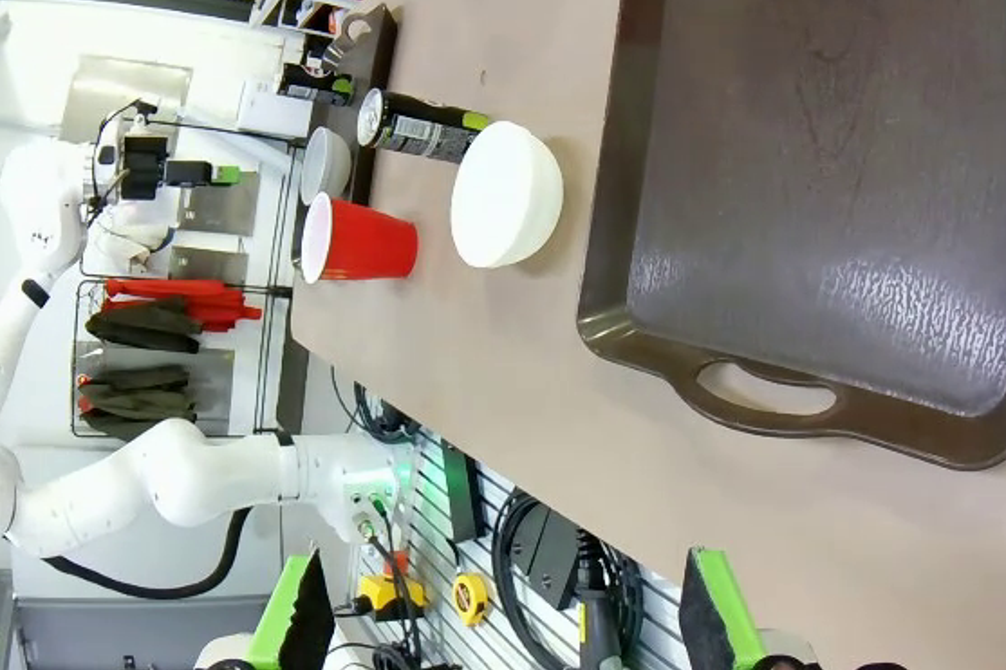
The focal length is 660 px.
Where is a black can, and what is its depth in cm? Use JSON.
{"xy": [401, 123], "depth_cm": 52.8}
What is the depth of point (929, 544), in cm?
24.2
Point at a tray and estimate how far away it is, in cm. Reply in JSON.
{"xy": [826, 212], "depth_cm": 29.2}
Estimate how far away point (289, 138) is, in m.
3.763
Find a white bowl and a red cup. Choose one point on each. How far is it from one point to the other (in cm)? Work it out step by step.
White bowl: pixel (510, 181), depth ≈ 45.9 cm
Red cup: pixel (353, 241), depth ≈ 65.1 cm
Offset in the image plane ≈ 15.4 cm
Depth offset = 65.1 − 45.9 = 19.2 cm
Straight-line distance = √(offset in the image plane² + depth offset²) = √(15.4² + 19.2²) = 24.6 cm
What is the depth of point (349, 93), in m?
0.907
